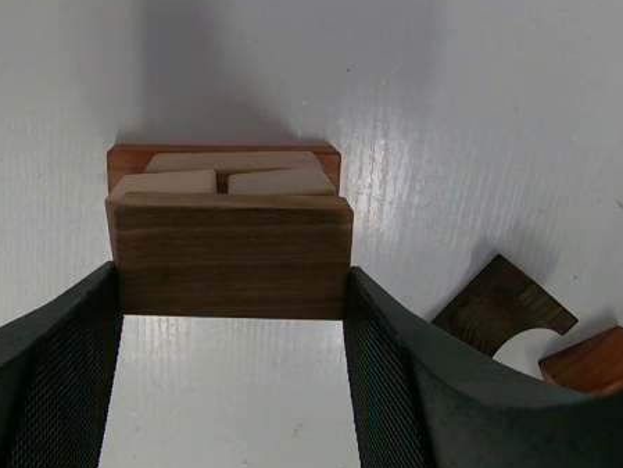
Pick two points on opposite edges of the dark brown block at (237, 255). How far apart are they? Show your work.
True span ≈ 5.8 cm
Endpoints: (116, 253), (349, 258)
Span in the image = √((349 - 116)² + (258 - 253)²) = 233 px
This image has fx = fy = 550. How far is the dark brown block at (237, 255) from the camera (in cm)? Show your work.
Distance = focal length · true span / span in the image = 550 · 5.8 / 233 = 13.7 cm
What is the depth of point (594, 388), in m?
0.23
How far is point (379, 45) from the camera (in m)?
0.21
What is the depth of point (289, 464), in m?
0.27
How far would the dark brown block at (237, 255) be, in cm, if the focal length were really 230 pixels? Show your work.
Distance = focal length · true span / span in the image = 230 · 5.8 / 233 = 5.7 cm
